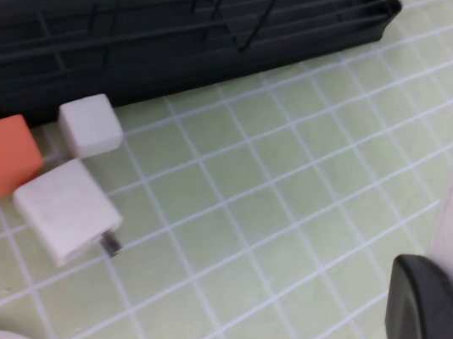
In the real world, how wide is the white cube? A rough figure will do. ~4 cm
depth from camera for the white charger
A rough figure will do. ~32 cm
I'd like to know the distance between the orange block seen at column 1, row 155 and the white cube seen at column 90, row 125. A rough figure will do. ~6 cm
